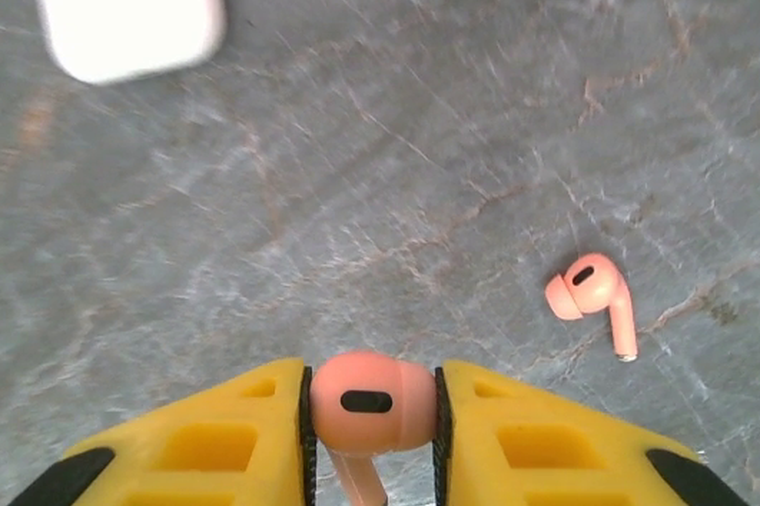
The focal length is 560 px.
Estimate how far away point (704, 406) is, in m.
0.163
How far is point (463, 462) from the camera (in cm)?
6.4
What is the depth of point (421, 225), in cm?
17.8
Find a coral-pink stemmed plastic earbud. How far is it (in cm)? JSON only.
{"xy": [374, 400], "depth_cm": 8.0}
